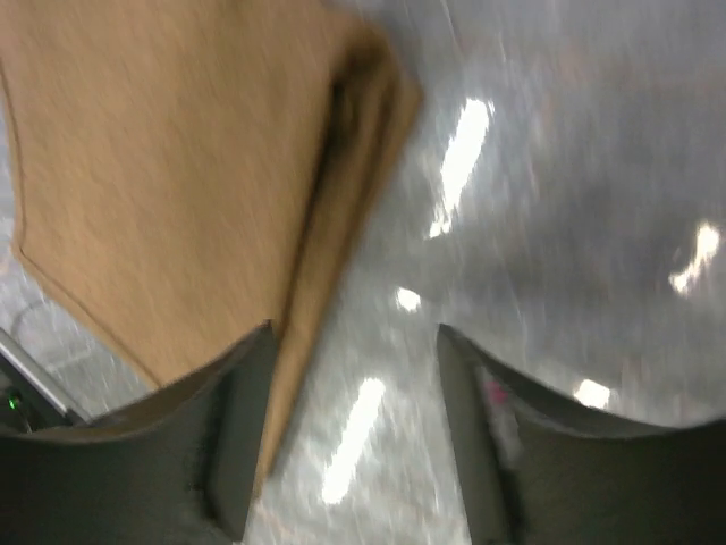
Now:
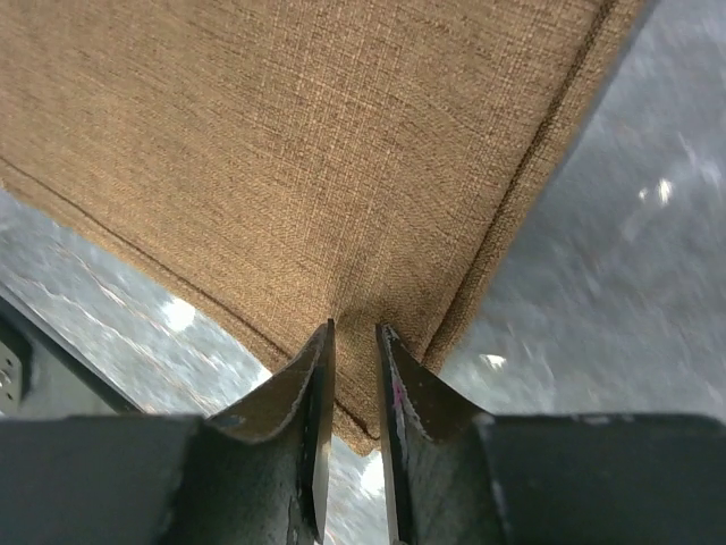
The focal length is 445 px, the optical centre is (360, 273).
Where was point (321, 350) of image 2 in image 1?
on the gripper
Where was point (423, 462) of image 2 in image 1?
on the gripper
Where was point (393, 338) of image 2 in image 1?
on the gripper
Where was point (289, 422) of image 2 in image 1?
on the gripper
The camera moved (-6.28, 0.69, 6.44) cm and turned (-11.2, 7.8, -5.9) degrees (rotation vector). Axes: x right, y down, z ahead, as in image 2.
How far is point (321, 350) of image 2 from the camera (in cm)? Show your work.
In image 1: it moves with the camera, so can't triangulate
Depth by eye ≈ 12.3 cm
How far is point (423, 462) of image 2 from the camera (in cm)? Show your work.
In image 1: it moves with the camera, so can't triangulate
Depth by eye ≈ 6.6 cm
